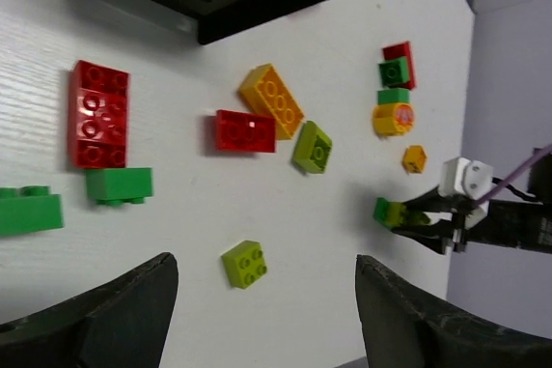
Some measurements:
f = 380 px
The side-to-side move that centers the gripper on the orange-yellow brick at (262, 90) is 1.0 centimetres to the left.
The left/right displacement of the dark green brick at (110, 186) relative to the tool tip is 9.7 centimetres to the left.
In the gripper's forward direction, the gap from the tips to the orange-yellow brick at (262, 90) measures 21.6 centimetres.
